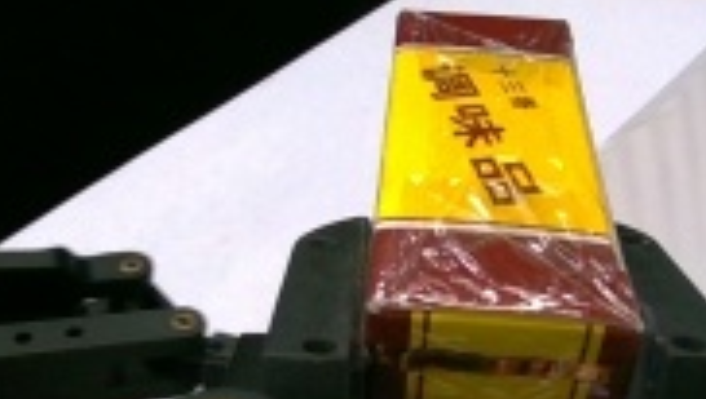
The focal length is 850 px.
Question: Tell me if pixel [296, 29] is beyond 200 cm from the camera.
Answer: No

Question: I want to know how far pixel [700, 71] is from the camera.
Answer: 22.8 cm

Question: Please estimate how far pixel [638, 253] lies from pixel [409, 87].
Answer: 3.8 cm

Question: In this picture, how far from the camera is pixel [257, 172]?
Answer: 46.5 cm

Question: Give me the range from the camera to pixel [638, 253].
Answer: 9.3 cm

